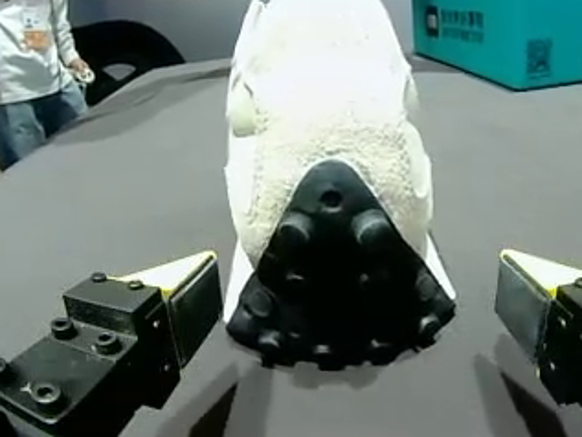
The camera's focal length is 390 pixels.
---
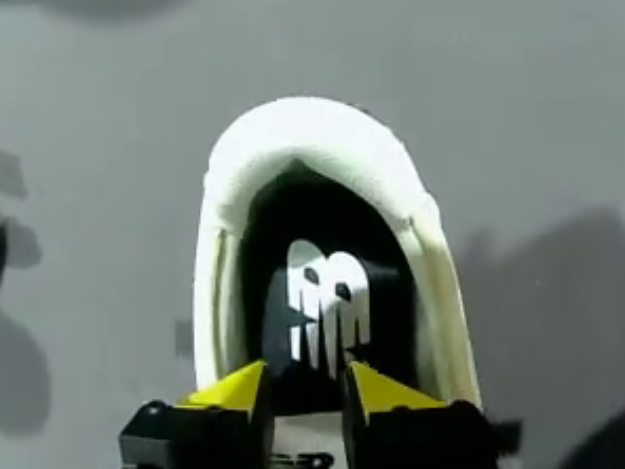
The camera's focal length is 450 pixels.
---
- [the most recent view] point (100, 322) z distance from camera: 20.9 centimeters
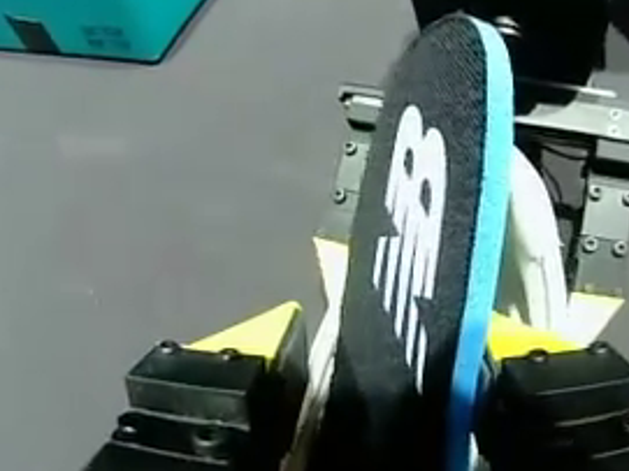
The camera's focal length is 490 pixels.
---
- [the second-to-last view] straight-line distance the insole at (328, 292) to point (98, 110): 17.1 centimeters
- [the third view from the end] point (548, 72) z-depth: 37.7 centimeters
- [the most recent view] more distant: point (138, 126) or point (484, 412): point (138, 126)
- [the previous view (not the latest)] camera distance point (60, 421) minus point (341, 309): 6.0 centimeters
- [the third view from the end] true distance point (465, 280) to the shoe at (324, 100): 10.8 centimeters
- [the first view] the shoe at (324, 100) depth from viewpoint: 10.4 centimeters
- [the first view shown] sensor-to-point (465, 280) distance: 16.1 centimeters
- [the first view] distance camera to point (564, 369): 6.4 centimeters
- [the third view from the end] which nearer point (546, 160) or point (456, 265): point (456, 265)
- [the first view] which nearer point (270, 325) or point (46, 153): point (270, 325)
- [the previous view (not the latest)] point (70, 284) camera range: 21.3 centimeters
